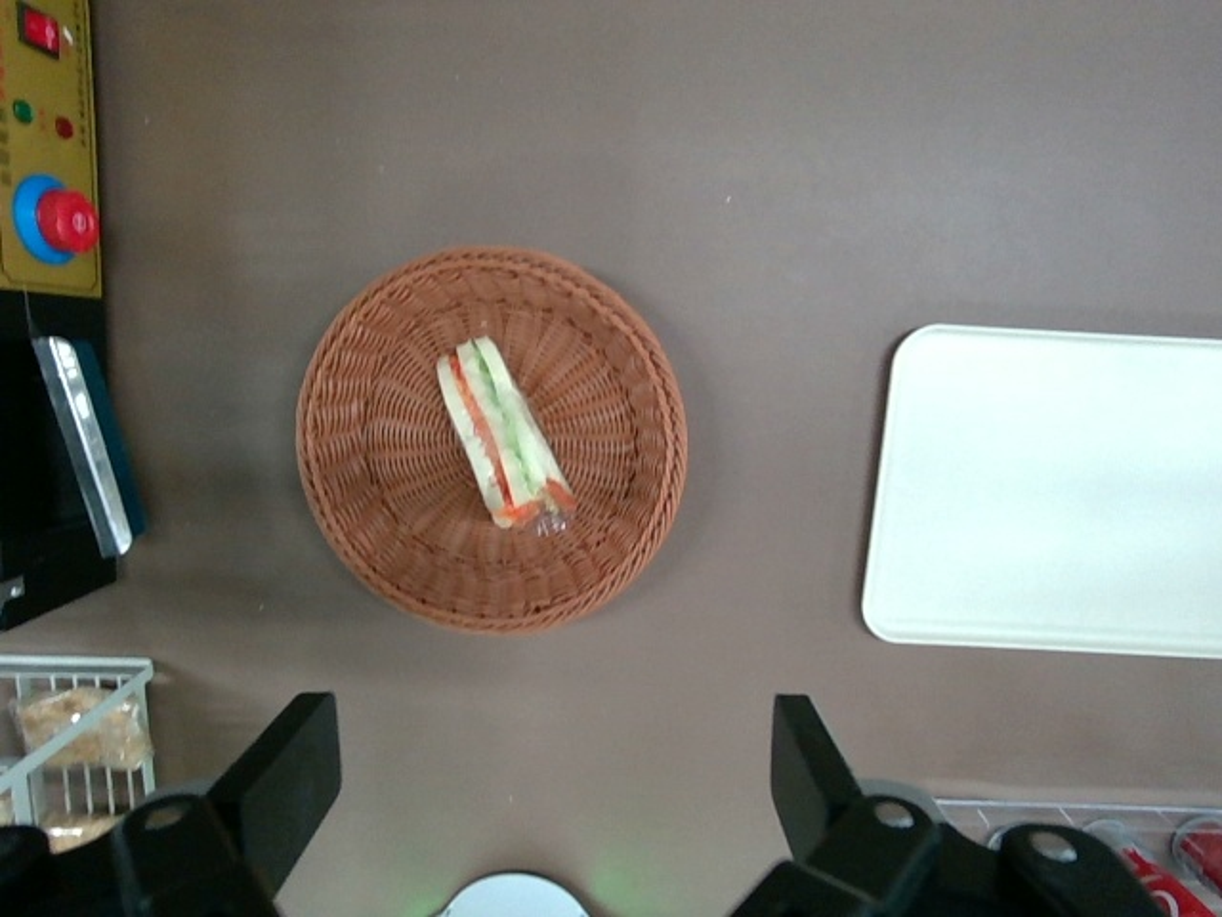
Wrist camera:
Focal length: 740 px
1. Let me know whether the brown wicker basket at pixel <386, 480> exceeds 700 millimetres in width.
Nope
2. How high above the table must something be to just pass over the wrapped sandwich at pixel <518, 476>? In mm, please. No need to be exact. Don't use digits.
One hundred twenty millimetres
